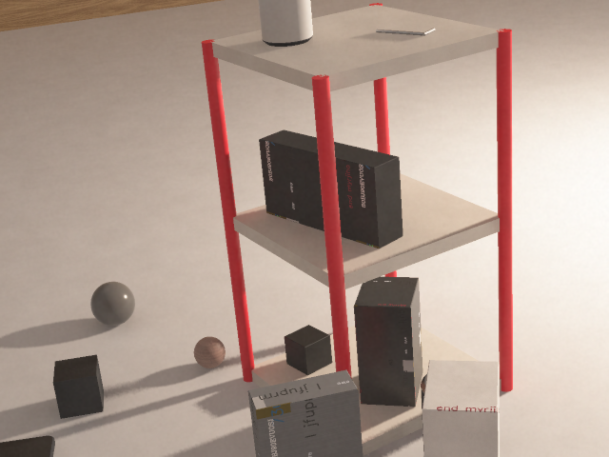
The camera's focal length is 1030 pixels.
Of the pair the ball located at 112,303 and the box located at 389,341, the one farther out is the ball.
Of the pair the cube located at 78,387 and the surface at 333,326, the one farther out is the cube located at 78,387.
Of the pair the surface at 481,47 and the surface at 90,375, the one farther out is the surface at 90,375.
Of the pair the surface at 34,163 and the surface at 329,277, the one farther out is the surface at 34,163.
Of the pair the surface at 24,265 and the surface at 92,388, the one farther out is the surface at 24,265.
